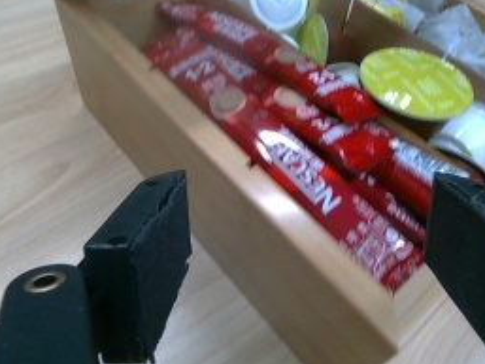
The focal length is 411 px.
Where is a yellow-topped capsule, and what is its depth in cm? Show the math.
Position in the image: (416, 83)
Edges: (364, 58), (465, 109)
Apparent size = sqrt((465 - 364)^2 + (109 - 58)^2) = 113 px
True size ≈ 5.2 cm
Depth = focal length * true size / apparent size = 411 * 5.2 / 113 = 18.9 cm
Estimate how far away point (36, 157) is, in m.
0.235
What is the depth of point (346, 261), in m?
0.134
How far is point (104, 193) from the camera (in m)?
0.226
